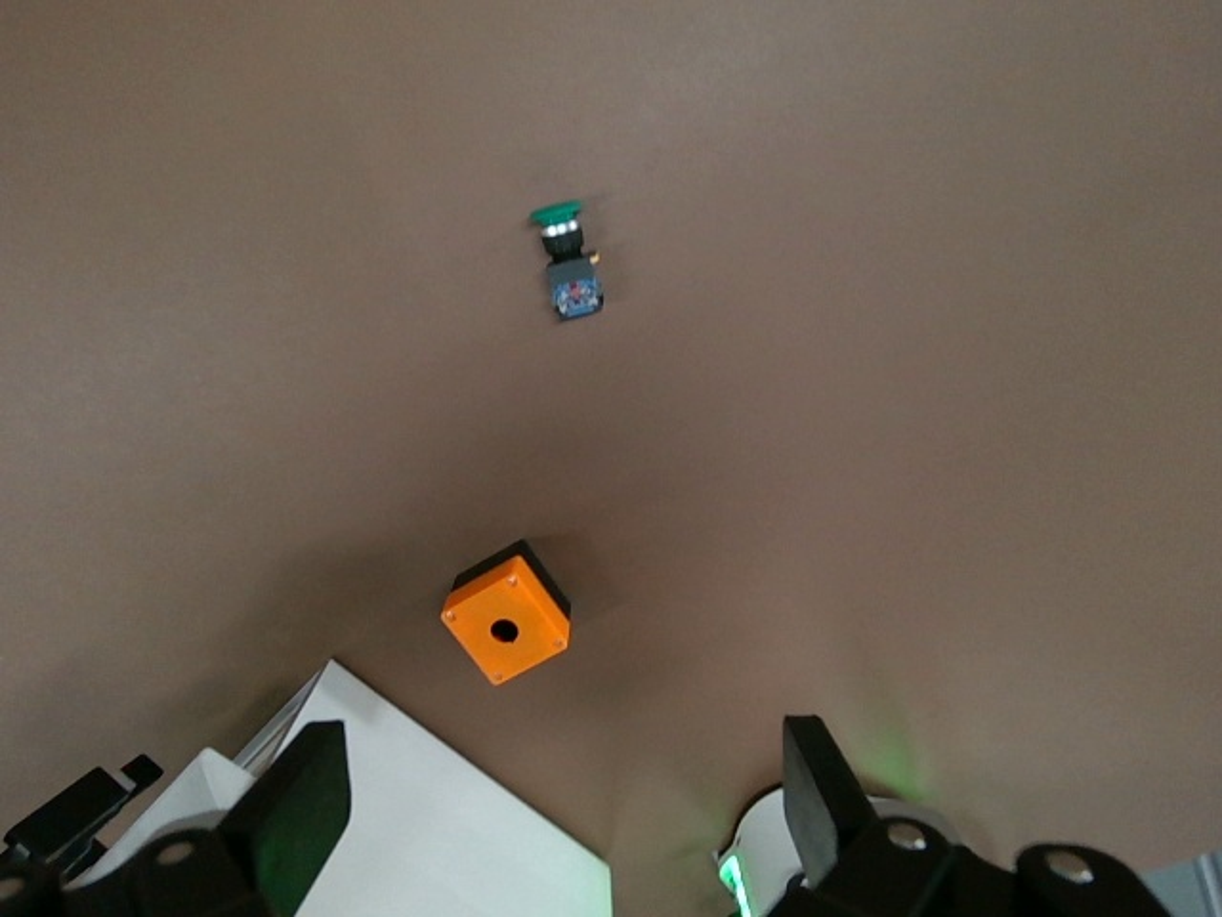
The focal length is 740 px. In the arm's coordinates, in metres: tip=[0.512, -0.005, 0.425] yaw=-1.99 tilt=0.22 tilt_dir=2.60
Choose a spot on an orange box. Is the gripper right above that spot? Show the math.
Orange box: pixel (506, 610)
Going straight down, the gripper lands at: (609, 357)
Error right in the image ~ -0.082 m
Error up in the image ~ -0.189 m
Image right, in the arm's axes = (cos(yaw), sin(yaw)) = (cos(-1.99), sin(-1.99)) = (-0.407, -0.913)
Image up, in the arm's axes = (-sin(yaw), cos(yaw)) = (0.913, -0.407)
Move = error right * image right + error up * image up = -0.082 * (-0.407, -0.913) + (-0.189) * (0.913, -0.407) = (-0.139, 0.152) m
Target = tip + move = (0.512, -0.005) + (-0.139, 0.152) = (0.373, 0.147) m
Distance to move = sqrt((-0.139)**2 + 0.152**2) = 0.206 m
Lined up (within 0.02 m)? 0.206 >= 0.02, so no
